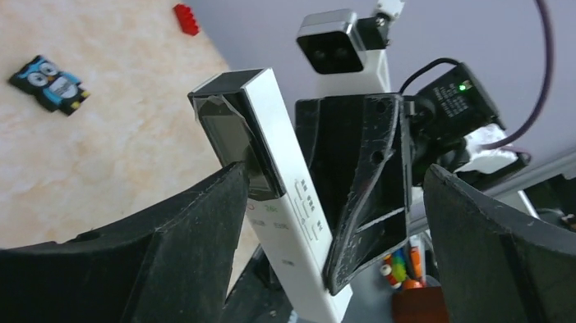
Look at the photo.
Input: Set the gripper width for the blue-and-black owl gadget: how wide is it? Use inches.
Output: Edge to edge, the blue-and-black owl gadget spans 1.9 in.
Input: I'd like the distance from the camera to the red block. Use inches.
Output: In camera coordinates, the red block has a depth of 29.1 in.
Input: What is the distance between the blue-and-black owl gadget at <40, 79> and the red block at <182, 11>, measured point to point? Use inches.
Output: The distance separating the blue-and-black owl gadget at <40, 79> and the red block at <182, 11> is roughly 14.8 in.
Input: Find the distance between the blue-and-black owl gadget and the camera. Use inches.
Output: The blue-and-black owl gadget has a depth from the camera of 16.3 in.
